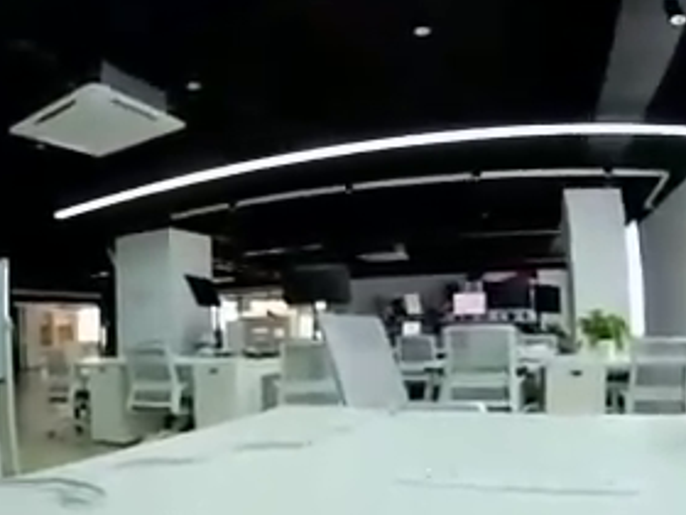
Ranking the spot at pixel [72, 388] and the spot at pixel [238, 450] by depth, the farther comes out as the spot at pixel [72, 388].
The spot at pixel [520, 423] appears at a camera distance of 0.96 metres.
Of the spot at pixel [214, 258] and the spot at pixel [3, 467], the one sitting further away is the spot at pixel [214, 258].
